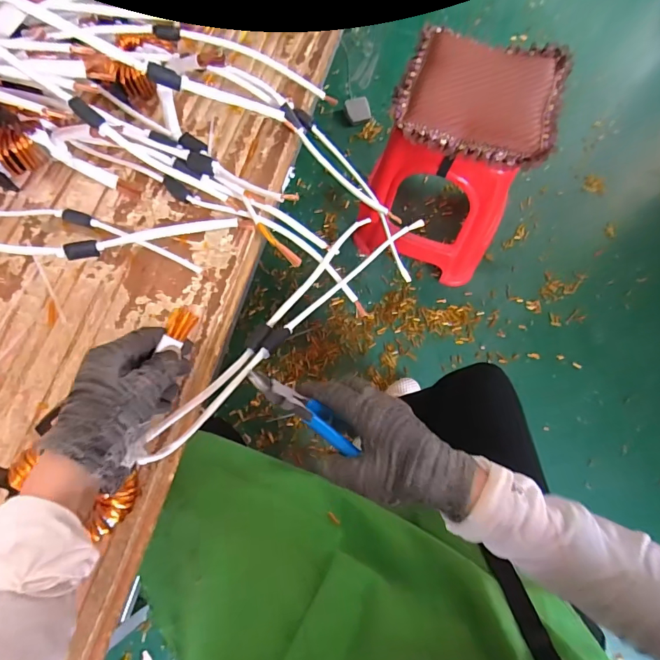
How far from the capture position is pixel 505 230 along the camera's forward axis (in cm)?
131.7

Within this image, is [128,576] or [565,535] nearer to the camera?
[565,535]

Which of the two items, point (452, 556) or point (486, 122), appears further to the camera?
point (486, 122)

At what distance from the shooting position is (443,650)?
1.276 ft

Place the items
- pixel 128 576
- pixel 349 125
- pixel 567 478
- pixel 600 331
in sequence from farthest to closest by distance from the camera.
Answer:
pixel 349 125 → pixel 600 331 → pixel 567 478 → pixel 128 576

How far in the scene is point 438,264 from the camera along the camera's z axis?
47.96 inches

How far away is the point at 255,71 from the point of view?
1.878ft

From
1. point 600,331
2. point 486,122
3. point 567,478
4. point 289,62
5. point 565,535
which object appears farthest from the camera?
point 600,331

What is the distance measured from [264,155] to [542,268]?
1.074 meters

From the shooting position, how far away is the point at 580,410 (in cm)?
114.4

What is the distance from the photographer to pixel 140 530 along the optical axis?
1.277ft

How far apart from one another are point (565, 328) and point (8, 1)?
1320 mm

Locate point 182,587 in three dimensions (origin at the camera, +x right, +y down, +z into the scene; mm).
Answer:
(-152, 264, 438)

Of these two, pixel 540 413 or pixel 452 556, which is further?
pixel 540 413

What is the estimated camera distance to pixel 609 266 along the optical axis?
1.305m

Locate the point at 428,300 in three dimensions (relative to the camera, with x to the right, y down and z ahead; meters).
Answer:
(0.287, -0.084, 1.241)

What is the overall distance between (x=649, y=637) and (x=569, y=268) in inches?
47.50

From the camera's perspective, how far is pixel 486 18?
166.3 cm

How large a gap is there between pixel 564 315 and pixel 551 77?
0.640 metres

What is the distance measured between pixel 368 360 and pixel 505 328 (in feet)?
1.348

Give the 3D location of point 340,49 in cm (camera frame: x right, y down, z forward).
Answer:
(3.4, -95.4, 145.2)

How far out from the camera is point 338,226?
1.324m

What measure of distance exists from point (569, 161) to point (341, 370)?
1042 mm
